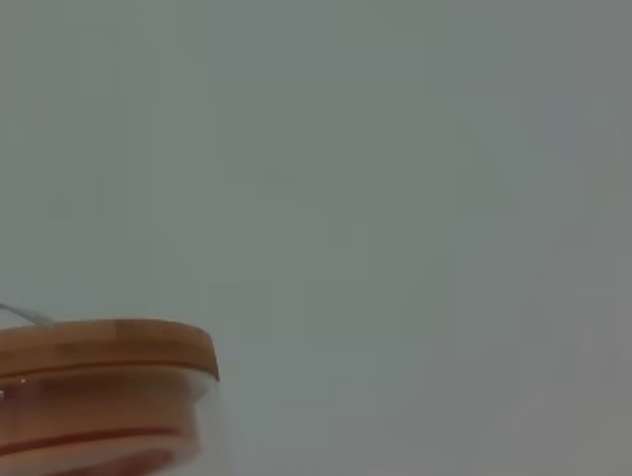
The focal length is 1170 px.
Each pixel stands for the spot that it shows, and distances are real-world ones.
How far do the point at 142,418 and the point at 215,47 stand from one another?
0.19 metres

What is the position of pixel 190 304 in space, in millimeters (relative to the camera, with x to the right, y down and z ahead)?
(-50, 27, 469)

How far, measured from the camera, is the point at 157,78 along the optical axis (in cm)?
48.4

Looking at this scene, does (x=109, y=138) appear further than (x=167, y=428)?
Yes

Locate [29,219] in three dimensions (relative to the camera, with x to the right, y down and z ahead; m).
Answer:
(-0.120, -0.008, 0.482)

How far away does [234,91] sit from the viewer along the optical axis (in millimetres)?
480

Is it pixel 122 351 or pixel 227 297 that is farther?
pixel 227 297

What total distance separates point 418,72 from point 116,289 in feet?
0.49

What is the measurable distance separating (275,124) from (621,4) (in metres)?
0.14

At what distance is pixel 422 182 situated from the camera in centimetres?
46.6

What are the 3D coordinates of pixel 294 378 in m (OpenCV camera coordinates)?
(-0.008, 0.055, 0.461)

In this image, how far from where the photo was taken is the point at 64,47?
0.49 metres

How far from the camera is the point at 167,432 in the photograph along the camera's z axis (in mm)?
357

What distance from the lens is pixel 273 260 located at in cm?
46.8

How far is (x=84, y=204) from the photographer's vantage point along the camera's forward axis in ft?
1.57

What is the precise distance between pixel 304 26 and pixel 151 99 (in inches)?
2.77

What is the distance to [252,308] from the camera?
466mm

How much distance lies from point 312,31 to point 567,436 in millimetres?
186

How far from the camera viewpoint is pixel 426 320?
0.46 m

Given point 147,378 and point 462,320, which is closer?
point 147,378

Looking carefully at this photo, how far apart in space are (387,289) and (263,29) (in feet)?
0.39
